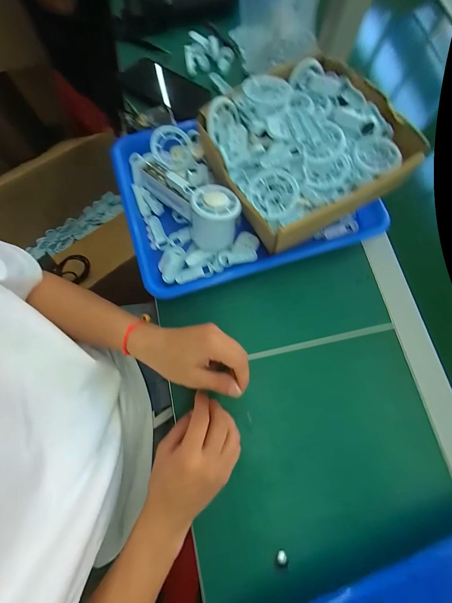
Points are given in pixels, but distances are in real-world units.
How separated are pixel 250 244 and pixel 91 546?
349mm

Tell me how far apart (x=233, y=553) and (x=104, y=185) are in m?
0.967

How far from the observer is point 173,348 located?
254 millimetres

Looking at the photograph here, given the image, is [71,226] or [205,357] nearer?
[205,357]

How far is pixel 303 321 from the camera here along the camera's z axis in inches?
15.56

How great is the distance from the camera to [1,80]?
94.1cm

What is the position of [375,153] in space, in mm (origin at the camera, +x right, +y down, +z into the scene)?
(176, -174, 292)

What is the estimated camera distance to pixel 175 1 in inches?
16.88

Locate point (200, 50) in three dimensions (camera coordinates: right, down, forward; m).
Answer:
(-0.045, -0.430, 0.425)

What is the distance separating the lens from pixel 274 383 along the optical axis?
1.018ft

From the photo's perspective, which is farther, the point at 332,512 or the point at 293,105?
the point at 293,105

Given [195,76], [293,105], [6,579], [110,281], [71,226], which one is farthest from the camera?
[71,226]

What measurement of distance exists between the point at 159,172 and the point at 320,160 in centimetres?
20.0

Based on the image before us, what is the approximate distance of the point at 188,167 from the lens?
1.216 ft

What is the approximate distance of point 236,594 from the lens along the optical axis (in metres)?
0.255

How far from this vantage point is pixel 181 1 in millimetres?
435

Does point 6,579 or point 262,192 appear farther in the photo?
point 262,192

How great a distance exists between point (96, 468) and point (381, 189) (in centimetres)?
40.7

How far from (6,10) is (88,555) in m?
1.211

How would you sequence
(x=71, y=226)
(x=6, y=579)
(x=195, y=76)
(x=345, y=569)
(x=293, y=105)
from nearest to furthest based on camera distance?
(x=6, y=579) → (x=345, y=569) → (x=293, y=105) → (x=195, y=76) → (x=71, y=226)

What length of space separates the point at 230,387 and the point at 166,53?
0.553m

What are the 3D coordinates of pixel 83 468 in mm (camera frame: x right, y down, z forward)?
(-135, 158, 234)

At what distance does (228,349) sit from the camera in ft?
0.836
